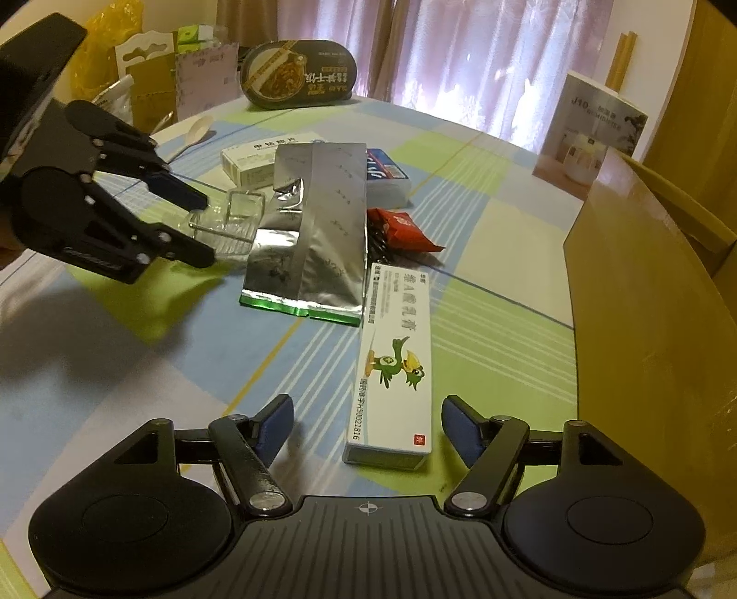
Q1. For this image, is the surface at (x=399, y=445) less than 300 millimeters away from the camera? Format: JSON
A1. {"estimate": true}

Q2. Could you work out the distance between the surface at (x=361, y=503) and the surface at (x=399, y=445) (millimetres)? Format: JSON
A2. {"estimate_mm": 90}

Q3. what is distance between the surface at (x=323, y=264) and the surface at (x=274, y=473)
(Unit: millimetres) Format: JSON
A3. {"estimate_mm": 134}

